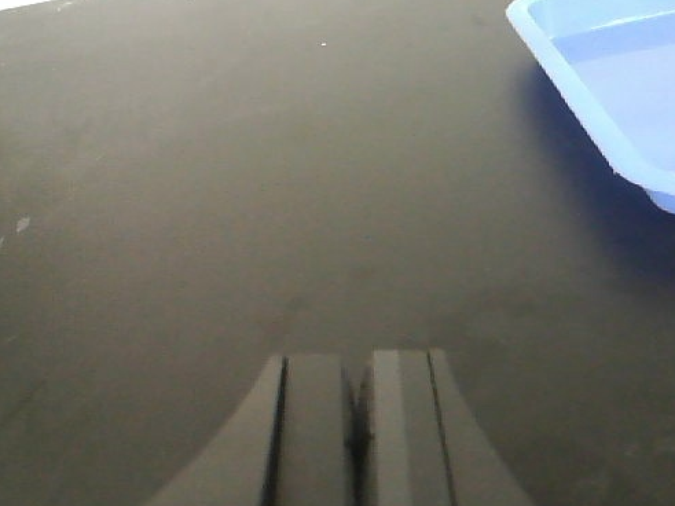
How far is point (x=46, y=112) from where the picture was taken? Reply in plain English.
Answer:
From the viewpoint of this photo, point (x=46, y=112) is 54.3 cm away.
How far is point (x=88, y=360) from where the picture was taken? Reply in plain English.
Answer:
The depth at point (x=88, y=360) is 31.3 cm.
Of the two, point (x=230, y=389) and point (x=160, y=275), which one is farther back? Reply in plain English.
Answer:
Between point (x=230, y=389) and point (x=160, y=275), the more distant from the lens is point (x=160, y=275).
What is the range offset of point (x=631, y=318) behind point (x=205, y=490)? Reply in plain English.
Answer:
The depth offset of point (x=631, y=318) relative to point (x=205, y=490) is 18.8 cm.
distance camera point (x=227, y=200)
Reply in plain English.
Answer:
The camera is separated from point (x=227, y=200) by 39.4 cm.
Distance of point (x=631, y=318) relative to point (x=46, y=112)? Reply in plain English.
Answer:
The direct distance between point (x=46, y=112) and point (x=631, y=318) works out to 46.6 cm.
